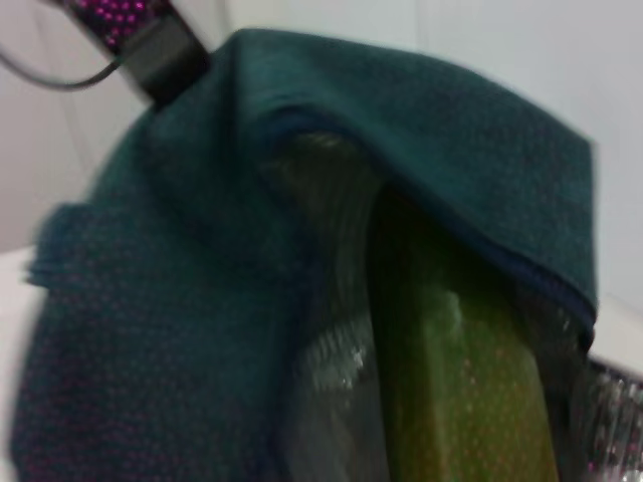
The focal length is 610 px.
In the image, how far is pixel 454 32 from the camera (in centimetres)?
59.6

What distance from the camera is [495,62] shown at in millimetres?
556

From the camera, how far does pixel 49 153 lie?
51.58 inches

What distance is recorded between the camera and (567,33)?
1.544ft

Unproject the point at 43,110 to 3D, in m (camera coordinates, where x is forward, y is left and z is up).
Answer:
(1.253, 0.580, 0.272)

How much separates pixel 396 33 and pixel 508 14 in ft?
0.623

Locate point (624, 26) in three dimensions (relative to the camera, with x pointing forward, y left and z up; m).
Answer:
(0.423, -0.204, 0.150)

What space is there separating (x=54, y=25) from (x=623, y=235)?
3.584 feet

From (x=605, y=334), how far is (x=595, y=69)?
20.2cm

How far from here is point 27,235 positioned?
1.422 m

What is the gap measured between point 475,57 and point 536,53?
0.265ft

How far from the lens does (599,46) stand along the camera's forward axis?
1.471 feet

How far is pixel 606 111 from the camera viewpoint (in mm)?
461

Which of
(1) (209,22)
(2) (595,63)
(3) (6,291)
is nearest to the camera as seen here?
(2) (595,63)

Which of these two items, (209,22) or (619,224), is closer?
(619,224)

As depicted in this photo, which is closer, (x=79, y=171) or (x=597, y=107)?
(x=597, y=107)

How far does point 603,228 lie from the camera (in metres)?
0.501
